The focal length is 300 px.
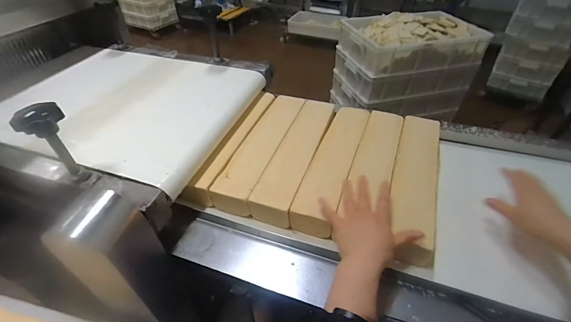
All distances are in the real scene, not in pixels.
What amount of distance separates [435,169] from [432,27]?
878 millimetres

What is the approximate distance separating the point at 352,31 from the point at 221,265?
1119 mm

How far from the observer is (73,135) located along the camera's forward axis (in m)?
0.56

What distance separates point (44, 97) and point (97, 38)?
0.36 meters

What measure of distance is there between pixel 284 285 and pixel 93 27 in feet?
3.20

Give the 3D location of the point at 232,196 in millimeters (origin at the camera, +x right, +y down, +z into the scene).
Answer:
(-93, 63, 531)

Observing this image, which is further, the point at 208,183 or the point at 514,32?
the point at 514,32

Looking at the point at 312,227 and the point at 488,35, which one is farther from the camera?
the point at 488,35

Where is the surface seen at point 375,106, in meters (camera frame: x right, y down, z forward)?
(0.417, -0.253, 1.401)

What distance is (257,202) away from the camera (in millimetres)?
522

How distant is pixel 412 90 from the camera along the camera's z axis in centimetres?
130.4

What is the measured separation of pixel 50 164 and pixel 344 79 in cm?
120.6

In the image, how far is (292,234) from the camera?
0.54 metres

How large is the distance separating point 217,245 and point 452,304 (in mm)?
372

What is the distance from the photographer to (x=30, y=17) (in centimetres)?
74.2

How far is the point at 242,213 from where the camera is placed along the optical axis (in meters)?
0.56

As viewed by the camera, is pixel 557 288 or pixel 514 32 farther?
pixel 514 32

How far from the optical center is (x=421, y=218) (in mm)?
497

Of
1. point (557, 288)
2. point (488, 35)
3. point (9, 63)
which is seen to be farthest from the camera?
point (488, 35)

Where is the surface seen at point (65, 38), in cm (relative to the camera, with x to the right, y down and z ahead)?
(-67.4, -37.5, 92.5)

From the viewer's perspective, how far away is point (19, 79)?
87.8cm

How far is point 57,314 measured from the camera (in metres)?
0.53

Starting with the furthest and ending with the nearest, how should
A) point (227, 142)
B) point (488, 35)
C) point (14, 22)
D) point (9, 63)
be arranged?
1. point (488, 35)
2. point (9, 63)
3. point (14, 22)
4. point (227, 142)
